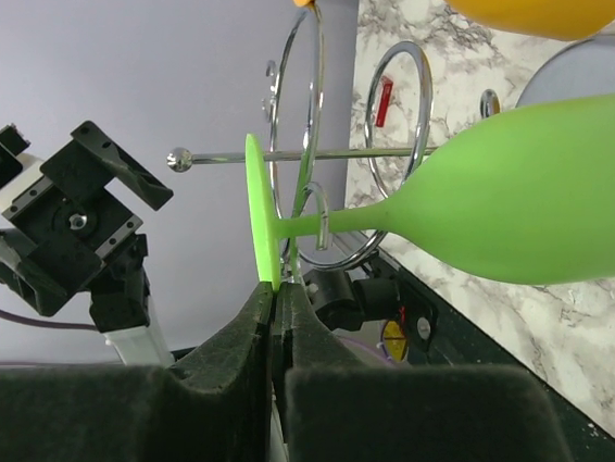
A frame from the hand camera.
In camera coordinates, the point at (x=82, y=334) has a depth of 32.2 inches.
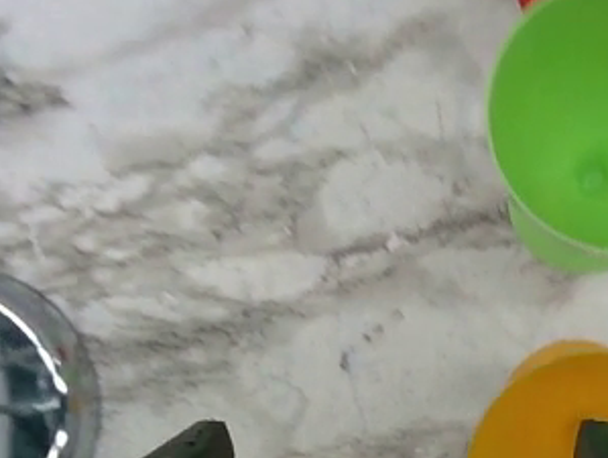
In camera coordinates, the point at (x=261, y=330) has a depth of 16.5 inches.
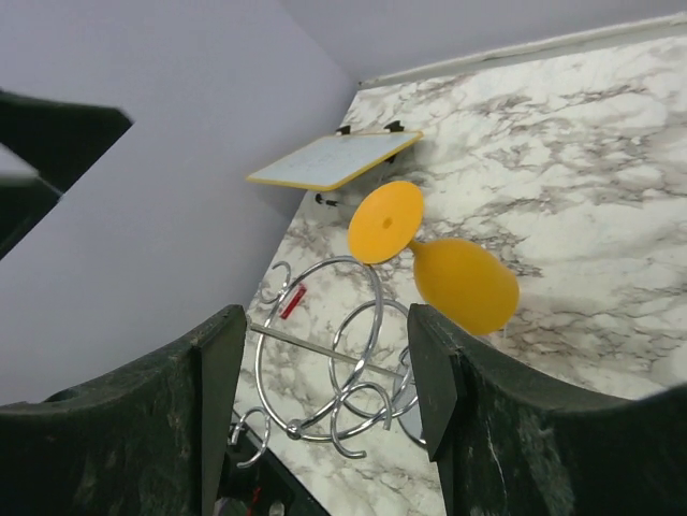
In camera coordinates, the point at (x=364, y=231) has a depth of 13.8 inches.
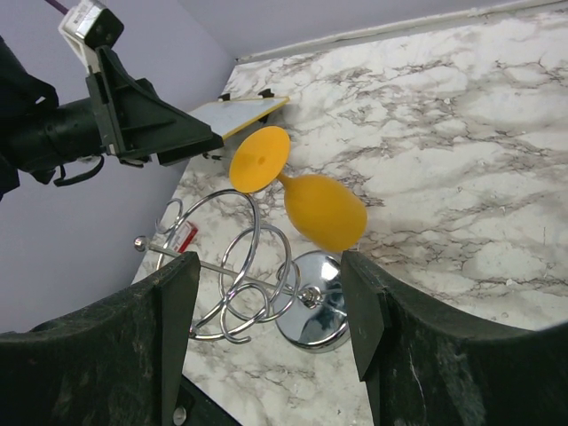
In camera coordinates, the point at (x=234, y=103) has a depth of 31.2 inches.
